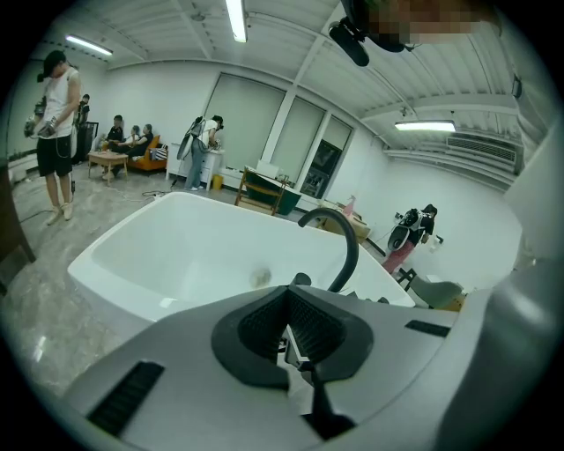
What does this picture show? A wide fisheye view from a gripper shows a white basin with a dark curved faucet in a bright room where several people are standing or sitting.
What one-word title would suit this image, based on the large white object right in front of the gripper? Basin
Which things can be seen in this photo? A white basin, a black faucet, a gripper, several people, a wooden table, chairs, windows and ceiling lights are in view.
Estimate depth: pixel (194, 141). approximately 1.69 meters
